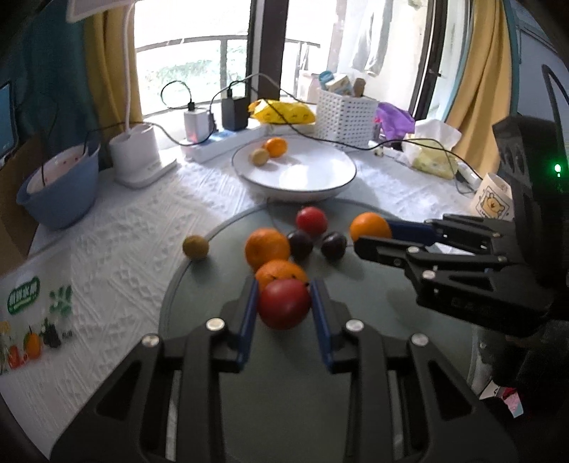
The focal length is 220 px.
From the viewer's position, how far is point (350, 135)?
378mm

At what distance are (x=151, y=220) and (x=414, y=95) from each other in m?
1.157

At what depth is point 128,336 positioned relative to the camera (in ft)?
0.435

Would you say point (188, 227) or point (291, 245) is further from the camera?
point (188, 227)

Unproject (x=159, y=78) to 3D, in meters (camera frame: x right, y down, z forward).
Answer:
(-0.987, -1.208, 1.214)

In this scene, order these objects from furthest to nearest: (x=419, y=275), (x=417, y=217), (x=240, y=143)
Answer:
(x=240, y=143) > (x=417, y=217) > (x=419, y=275)

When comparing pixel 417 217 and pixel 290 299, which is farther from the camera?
pixel 417 217

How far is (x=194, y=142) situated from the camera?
0.341m

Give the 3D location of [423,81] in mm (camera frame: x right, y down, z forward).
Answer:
(646, -685, 670)

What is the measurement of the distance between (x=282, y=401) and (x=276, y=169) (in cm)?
29.3

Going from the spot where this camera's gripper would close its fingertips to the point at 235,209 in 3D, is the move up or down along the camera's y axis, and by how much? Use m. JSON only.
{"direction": "up", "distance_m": 0.060}

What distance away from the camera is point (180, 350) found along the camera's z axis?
6.6cm

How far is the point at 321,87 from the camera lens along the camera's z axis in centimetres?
35.3

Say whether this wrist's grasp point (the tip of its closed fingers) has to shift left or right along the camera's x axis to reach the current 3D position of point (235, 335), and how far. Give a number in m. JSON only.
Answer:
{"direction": "left", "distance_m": 0.017}

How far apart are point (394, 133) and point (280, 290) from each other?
1.595 ft

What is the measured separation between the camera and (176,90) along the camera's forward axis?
138.7cm

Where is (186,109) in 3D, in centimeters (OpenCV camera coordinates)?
(-17.2, -21.6, 32.0)

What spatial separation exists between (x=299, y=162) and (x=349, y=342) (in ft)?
1.027

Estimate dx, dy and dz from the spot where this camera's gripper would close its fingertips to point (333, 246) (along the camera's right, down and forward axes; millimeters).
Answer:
(47, -20, 68)

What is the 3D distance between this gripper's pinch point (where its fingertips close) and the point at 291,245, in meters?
0.068

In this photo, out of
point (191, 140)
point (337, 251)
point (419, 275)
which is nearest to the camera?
point (419, 275)

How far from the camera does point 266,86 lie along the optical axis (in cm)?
43.5

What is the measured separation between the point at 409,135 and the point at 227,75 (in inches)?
69.45

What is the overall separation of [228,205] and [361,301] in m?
0.188

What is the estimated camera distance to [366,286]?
0.189 metres

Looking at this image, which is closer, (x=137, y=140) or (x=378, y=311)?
(x=378, y=311)

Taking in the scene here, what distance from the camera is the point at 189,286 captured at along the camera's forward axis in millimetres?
176
